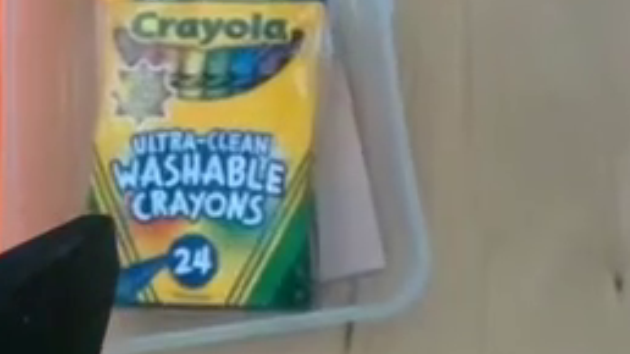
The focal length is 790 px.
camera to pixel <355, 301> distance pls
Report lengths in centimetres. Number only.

26.7

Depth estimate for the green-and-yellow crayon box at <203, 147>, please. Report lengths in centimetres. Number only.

24.5

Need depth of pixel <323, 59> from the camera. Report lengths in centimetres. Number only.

25.5

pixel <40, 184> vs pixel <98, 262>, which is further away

pixel <40, 184>

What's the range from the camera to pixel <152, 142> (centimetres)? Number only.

24.7

